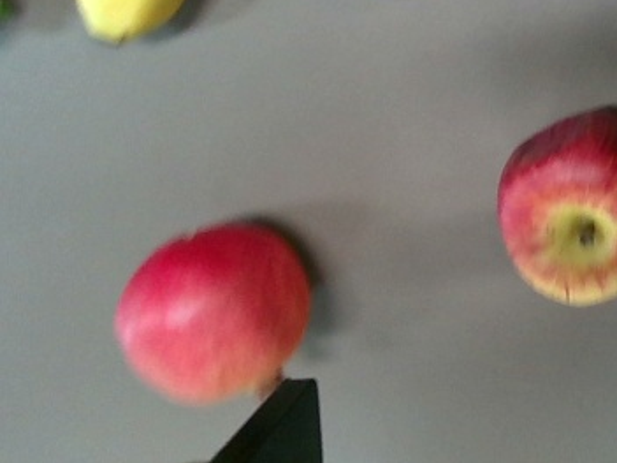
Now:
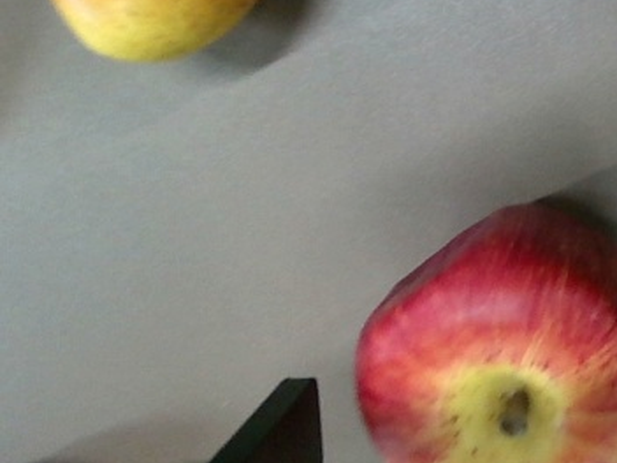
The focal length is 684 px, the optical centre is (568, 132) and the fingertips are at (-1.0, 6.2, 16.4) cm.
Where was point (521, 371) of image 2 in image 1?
[596, 211]
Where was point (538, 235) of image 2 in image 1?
[616, 137]
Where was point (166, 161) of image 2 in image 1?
[374, 40]
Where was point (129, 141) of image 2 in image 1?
[351, 23]
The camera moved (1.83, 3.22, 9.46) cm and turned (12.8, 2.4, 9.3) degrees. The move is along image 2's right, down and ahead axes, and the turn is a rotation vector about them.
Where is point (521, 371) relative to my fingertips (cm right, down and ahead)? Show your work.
In image 1: (596, 211)
Lens distortion: small
Without the rotation = (596, 211) rotated by (-12.8, -2.4, -9.3) degrees = (594, 368)
Parallax in x = 594 − 521 = 73 px
Pixels from centre = 594 − 568 = 26 px
Depth = (focal length × move right − pixels from centre × move ahead) / parallax = (684 × 1.83 − 26 × 9.46) / 73 = (1251.72 − 245.96) / 73 = 1005.76 / 73 = 13.8 cm
Right of the camera = (x − centre x) × depth / focal length = (521 − 568) × 13.8 / 684 = -0.9 cm
Down from the camera = (y − centre y) × depth / focal length = (371 − 132) × 13.8 / 684 = 4.8 cm
From the fingertips = (right, down, depth) − fingertips = (-0.9, 4.8, 13.8) − (-1.0, 6.2, 16.4) = (0.1, -1.4, -2.6) cm
Between the fingers? maybe
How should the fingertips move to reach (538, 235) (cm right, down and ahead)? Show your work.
In image 1: (616, 137)
Lens distortion: small
Without the rotation = (616, 137) rotated by (-12.8, -2.4, -9.3) degrees = (601, 286)
Parallax in x = 601 − 538 = 63 px
Pixels from centre = 601 − 568 = 33 px
Depth = (focal length × move right − pixels from centre × move ahead) / parallax = (684 × 1.83 − 33 × 9.46) / 63 = (1251.72 − 312.18) / 63 = 939.54 / 63 = 14.9 cm
Right of the camera = (x − centre x) × depth / focal length = (538 − 568) × 14.9 / 684 = -0.7 cm
Down from the camera = (y − centre y) × depth / focal length = (235 − 132) × 14.9 / 684 = 2.2 cm
From the fingertips = (right, down, depth) − fingertips = (-0.7, 2.2, 14.9) − (-1.0, 6.2, 16.4) = (0.3, -4.0, -1.5) cm
Between the fingers? no
